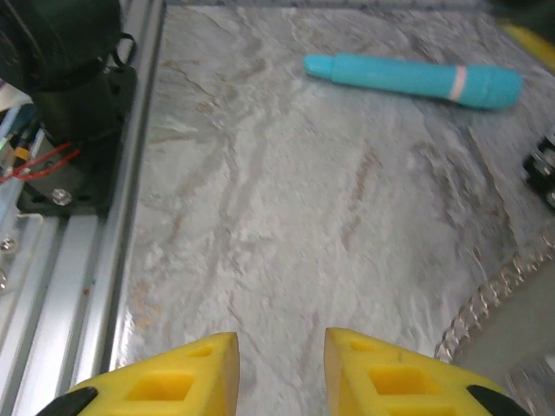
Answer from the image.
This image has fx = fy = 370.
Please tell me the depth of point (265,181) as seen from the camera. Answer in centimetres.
33.0
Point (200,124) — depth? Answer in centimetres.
37.2
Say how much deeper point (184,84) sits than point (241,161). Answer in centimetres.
6.8
